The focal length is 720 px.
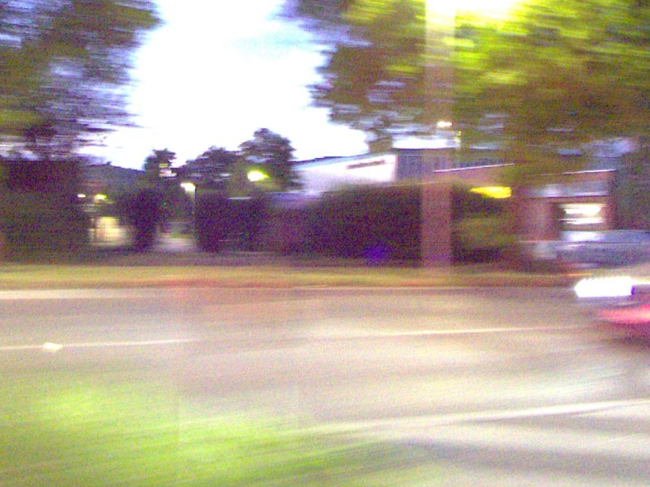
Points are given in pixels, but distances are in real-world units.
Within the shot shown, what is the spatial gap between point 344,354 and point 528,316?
451cm

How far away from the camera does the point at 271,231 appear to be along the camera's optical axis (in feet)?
83.6

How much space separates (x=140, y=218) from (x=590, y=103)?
38.1 feet

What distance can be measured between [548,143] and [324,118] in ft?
19.2

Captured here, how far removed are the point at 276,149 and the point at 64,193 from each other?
145 ft

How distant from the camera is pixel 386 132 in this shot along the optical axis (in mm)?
18893

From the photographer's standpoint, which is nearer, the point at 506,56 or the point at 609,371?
the point at 609,371

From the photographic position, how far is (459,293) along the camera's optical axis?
13.7m

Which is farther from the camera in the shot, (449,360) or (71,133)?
(71,133)

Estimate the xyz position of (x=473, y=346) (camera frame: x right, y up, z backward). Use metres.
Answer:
(1.58, -1.08, -8.39)

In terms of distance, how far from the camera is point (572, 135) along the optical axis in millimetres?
16313

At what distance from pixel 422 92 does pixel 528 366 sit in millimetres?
10511

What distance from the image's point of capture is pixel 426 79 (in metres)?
15.8

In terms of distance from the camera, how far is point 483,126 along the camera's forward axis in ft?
55.3

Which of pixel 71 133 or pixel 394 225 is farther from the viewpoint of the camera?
pixel 394 225

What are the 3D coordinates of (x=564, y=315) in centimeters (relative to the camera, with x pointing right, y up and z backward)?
(350, -102, -1173)

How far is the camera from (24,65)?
11.6 metres

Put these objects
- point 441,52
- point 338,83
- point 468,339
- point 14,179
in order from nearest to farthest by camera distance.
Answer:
1. point 468,339
2. point 441,52
3. point 338,83
4. point 14,179

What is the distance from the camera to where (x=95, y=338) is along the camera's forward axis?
743 cm

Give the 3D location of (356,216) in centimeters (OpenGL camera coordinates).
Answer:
(88, 79, -2248)

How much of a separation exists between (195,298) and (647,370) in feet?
19.8

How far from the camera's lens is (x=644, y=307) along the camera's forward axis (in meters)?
9.35

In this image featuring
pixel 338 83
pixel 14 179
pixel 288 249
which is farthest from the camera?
pixel 288 249
